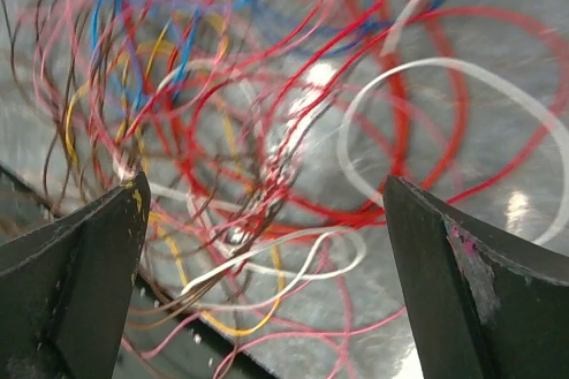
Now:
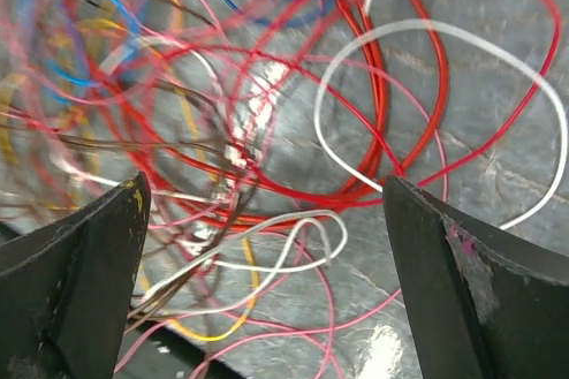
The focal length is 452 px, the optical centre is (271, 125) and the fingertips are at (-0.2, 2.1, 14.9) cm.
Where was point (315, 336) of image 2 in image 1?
[332, 338]
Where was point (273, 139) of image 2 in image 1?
[303, 158]
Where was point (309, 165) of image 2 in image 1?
[334, 183]
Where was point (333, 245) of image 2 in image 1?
[352, 258]
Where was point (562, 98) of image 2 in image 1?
out of view
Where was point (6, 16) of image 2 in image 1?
[74, 36]
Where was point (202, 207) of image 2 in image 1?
[237, 215]
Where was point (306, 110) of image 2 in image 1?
[334, 133]
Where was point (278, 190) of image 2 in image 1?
[305, 204]
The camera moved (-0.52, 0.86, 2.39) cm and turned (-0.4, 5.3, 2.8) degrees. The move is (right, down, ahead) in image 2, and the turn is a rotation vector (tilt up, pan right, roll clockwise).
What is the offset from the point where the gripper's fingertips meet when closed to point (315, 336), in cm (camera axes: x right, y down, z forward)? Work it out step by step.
Match in image 1: (332, 338)
Lens distortion: small
Without the rotation = (332, 338) rotated by (0.4, -5.3, -2.8) degrees = (300, 330)
Disparity in x = 300 - 315 = -15 px
Pixels from centre = 300 - 271 = 29 px
Depth = (focal length × move right - pixels from centre × move ahead) / disparity = (452 × (-0.52) - 29 × 2.39) / (-15) = (-235.04 - 69.31) / (-15) = -304.35 / (-15) = 20.3 cm
Right of the camera = (x - centre x) × depth / focal length = (315 - 271) × 20.3 / 452 = 2.0 cm
Down from the camera = (y - centre y) × depth / focal length = (336 - 125) × 20.3 / 452 = 9.5 cm
Offset = (right, down, depth) - fingertips = (2.0, 9.5, 20.3) - (-0.2, 2.1, 14.9) = (2.2, 7.4, 5.4) cm
Between the fingers? no
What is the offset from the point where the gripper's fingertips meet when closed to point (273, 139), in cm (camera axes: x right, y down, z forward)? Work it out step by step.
Match in image 1: (303, 158)
Lens distortion: small
Without the rotation = (303, 158) rotated by (0.4, -5.3, -2.8) degrees = (263, 154)
Disparity in y = 154 - 139 = 15 px
Pixels from centre = 154 - 125 = 29 px
Depth = (focal length × move down - pixels from centre × move ahead) / disparity = (452 × 0.86 - 29 × 2.39) / 15 = (388.72 - 69.31) / 15 = 319.41 / 15 = 21.3 cm
Right of the camera = (x - centre x) × depth / focal length = (273 - 271) × 21.3 / 452 = 0.1 cm
Down from the camera = (y - centre y) × depth / focal length = (139 - 125) × 21.3 / 452 = 0.7 cm
Offset = (right, down, depth) - fingertips = (0.1, 0.7, 21.3) - (-0.2, 2.1, 14.9) = (0.3, -1.4, 6.4) cm
Between the fingers? no
